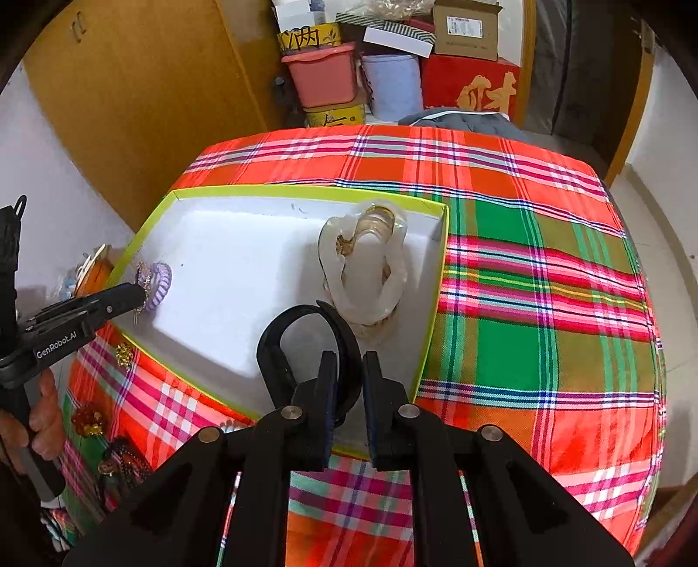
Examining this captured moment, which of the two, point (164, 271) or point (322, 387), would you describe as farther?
point (164, 271)

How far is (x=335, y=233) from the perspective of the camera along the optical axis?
5.74 inches

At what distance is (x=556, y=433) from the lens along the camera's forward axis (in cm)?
10.5

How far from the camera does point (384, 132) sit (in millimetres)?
268

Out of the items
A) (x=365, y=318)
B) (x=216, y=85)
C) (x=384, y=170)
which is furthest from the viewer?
(x=216, y=85)

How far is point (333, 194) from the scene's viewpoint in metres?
0.184

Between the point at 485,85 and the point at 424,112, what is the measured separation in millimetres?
325

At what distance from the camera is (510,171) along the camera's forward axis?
213 mm

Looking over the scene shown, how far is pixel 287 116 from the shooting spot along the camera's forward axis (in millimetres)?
700

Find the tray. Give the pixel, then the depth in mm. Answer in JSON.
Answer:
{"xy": [245, 244], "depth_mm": 210}

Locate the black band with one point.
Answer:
(306, 345)

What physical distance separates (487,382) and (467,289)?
62mm

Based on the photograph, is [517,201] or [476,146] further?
[476,146]

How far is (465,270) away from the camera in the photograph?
0.557ft

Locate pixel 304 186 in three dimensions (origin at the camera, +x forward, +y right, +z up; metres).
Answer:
(0.187, -0.031, 0.079)

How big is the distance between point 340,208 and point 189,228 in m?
0.166

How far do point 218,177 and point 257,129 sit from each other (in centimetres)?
42.0

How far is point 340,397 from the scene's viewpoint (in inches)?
4.46

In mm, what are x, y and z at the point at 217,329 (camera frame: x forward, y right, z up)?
(174, -92, -26)
